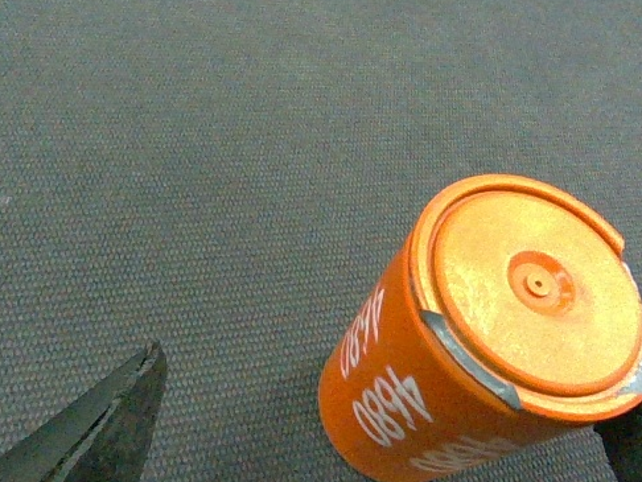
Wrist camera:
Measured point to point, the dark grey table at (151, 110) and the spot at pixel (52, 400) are 11.4 cm apart.
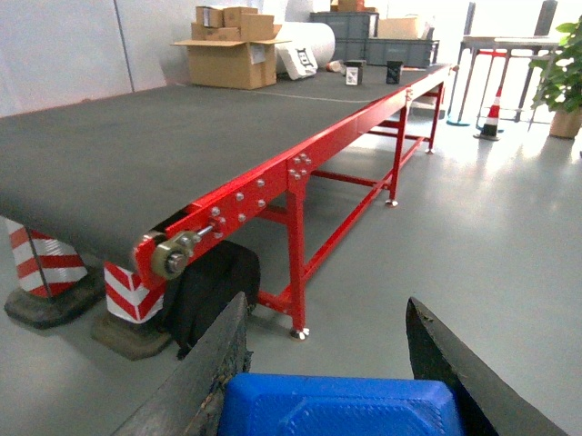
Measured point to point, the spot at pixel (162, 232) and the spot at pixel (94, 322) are 106.8 cm apart.
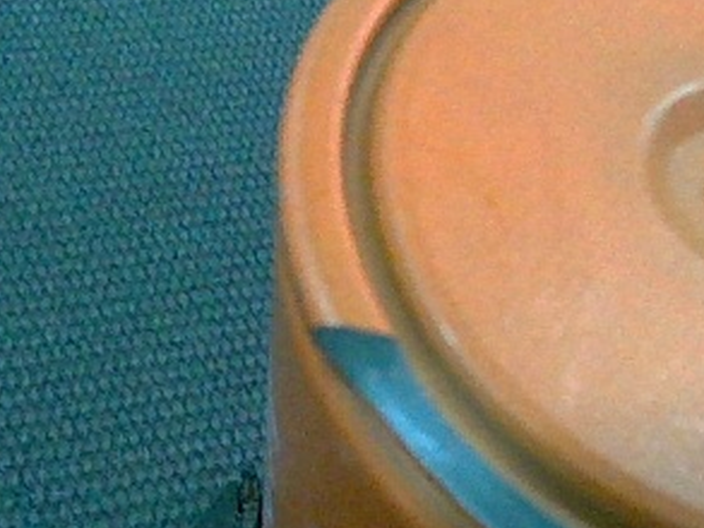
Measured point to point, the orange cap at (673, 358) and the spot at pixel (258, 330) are 8.2 cm apart.
